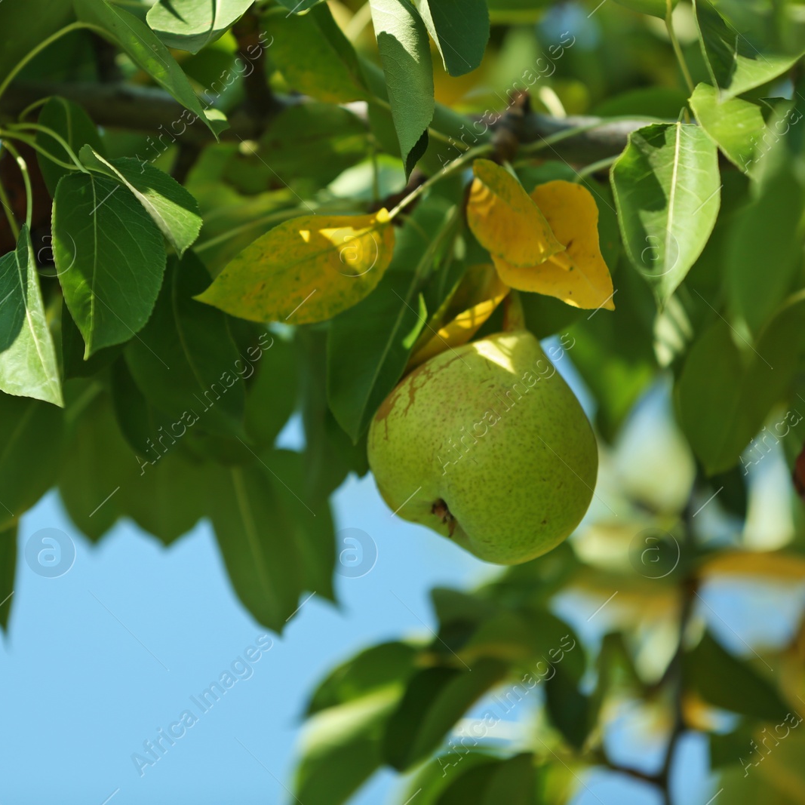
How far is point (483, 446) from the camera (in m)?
1.680
